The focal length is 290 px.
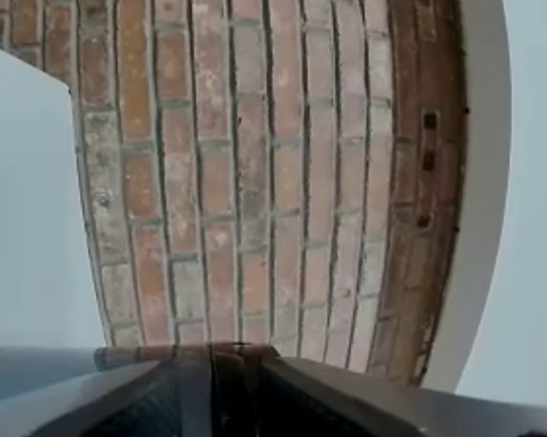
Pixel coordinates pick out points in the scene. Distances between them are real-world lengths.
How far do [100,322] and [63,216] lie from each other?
214 millimetres

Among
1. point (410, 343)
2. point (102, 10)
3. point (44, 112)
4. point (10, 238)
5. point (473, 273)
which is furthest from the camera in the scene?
point (410, 343)

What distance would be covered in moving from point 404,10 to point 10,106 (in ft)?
2.058

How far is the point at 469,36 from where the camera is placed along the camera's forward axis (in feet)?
1.514

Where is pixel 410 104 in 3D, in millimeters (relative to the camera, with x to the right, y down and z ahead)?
(254, -203, 511)

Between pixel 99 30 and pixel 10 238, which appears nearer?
pixel 10 238

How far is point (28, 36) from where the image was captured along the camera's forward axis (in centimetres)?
30.9

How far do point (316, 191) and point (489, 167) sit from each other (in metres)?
0.310

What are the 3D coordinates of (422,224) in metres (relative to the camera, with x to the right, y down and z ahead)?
(0.295, 0.012, 0.573)

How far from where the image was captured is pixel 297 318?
1.775ft

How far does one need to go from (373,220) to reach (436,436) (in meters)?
0.512

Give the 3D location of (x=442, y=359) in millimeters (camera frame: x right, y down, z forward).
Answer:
(374, 302, 589)

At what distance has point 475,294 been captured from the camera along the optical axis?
513 mm

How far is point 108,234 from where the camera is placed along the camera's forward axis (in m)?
0.410

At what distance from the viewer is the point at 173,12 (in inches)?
14.50

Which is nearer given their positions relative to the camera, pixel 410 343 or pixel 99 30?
pixel 99 30

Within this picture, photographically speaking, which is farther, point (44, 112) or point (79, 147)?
point (79, 147)

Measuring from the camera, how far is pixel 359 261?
0.550m

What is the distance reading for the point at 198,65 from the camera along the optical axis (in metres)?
0.397

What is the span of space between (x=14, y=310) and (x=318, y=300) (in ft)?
1.545

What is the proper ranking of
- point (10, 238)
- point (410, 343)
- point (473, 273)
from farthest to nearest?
point (410, 343)
point (473, 273)
point (10, 238)

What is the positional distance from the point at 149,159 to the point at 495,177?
0.564 metres

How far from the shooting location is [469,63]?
18.82 inches
